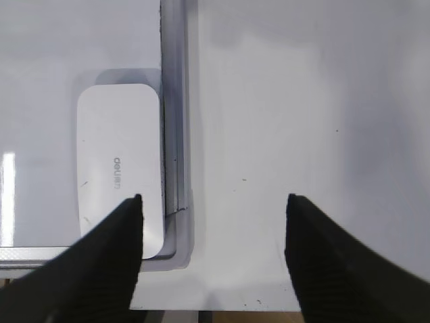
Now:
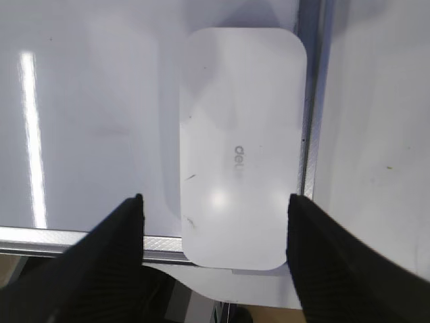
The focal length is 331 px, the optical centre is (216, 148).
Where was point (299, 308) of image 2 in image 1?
[195, 308]
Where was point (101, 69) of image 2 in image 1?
[31, 120]
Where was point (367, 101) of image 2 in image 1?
[218, 131]
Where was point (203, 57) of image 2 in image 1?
[91, 103]
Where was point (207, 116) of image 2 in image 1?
[94, 140]
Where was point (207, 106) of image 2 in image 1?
[94, 133]
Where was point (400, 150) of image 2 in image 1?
[248, 165]
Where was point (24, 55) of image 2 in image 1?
out of view
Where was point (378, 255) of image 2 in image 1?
on the gripper
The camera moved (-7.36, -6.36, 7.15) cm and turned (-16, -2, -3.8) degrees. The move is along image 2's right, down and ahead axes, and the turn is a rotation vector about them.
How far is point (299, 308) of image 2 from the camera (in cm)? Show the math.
Match in image 1: (195, 308)
Lens distortion: small
Without the rotation = (195, 308) rotated by (16, 2, 3.8) degrees = (201, 204)
Parallax in y = 204 - 308 = -104 px
Pixels from centre = 204 - 148 = 56 px
Depth = (focal length · move down - pixels from centre · move ahead) / parallax = (331 · (-6.36) - 56 · 7.15) / (-104) = (-2105.16 - 400.4) / (-104) = -2505.56 / (-104) = 24.1 cm
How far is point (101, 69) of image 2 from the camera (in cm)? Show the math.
Match in image 1: (31, 120)
Lens distortion: small
Without the rotation = (31, 120) rotated by (16, 2, 3.8) degrees = (39, 11)
Parallax in x = 39 - 101 = -62 px
Pixels from centre = 39 - 216 = -177 px
Depth = (focal length · move right - pixels from centre · move ahead) / parallax = (331 · (-7.36) - (-177) · 7.15) / (-62) = (-2436.16 - (-1265.55)) / (-62) = -1170.61 / (-62) = 18.9 cm
